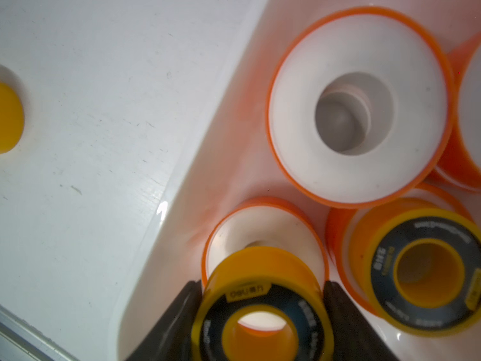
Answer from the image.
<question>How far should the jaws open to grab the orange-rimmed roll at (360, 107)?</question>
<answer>Around 71 mm, I'd say.</answer>
